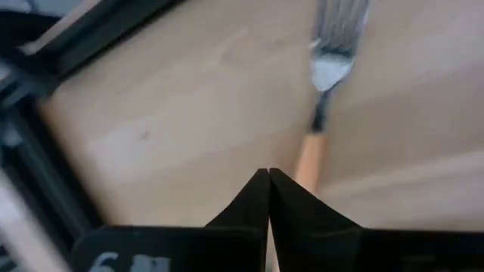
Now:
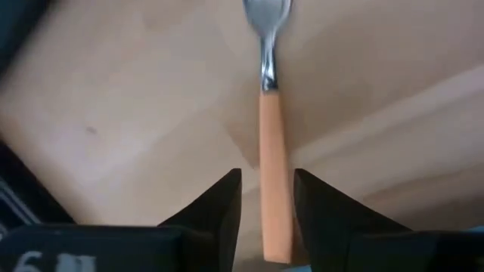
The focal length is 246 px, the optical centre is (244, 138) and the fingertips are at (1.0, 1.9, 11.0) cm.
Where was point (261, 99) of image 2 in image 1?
[306, 140]
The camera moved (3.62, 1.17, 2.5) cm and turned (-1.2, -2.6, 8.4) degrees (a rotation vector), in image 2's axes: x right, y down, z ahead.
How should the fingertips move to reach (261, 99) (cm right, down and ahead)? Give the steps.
Match in image 1: (306, 140)
Lens distortion: small
With the camera's turn undone = (306, 140) rotated by (1.2, 2.6, -8.4) degrees = (317, 125)
Shift in x = 317 - 261 = 56 px
Pixels from centre = 317 - 244 = 73 px
Depth = (focal length * move right - pixels from centre * move ahead) / shift = (246 * 3.62 - 73 * 2.5) / 56 = (890.52 - 182.5) / 56 = 708.02 / 56 = 12.6 cm
Right of the camera = (x - centre x) * depth / focal length = (261 - 244) * 12.6 / 246 = 0.9 cm
Down from the camera = (y - centre y) * depth / focal length = (99 - 138) * 12.6 / 246 = -2.0 cm
Offset = (right, down, depth) - fingertips = (0.9, -2.0, 12.6) - (1.0, 1.9, 11.0) = (-0.1, -3.9, 1.6) cm
Would closing now pinch that exact spot? no
